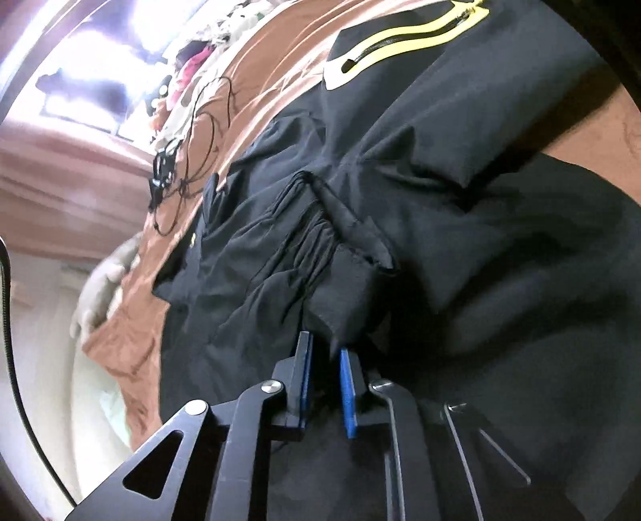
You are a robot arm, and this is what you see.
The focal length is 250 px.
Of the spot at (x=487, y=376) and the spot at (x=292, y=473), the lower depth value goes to the spot at (x=487, y=376).
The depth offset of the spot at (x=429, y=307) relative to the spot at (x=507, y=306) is 21mm.
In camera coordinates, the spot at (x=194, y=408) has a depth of 63mm.
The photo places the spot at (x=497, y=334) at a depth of 71mm.
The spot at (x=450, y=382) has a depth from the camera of 80mm.
